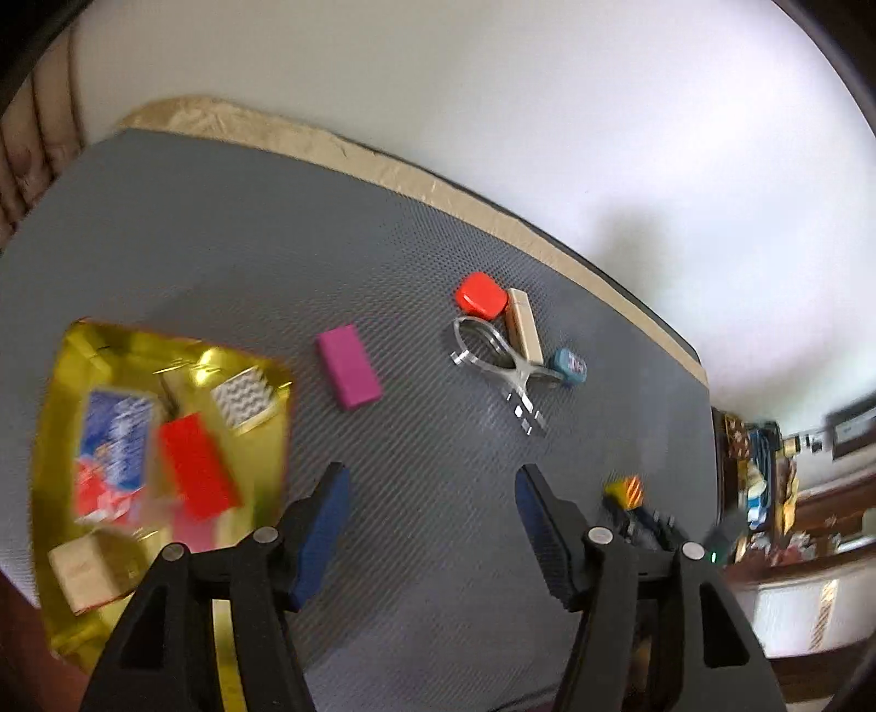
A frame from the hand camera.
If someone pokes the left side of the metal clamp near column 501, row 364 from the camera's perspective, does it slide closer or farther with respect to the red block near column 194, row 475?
farther

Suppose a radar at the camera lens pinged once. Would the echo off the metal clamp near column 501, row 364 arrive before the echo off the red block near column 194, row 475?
no

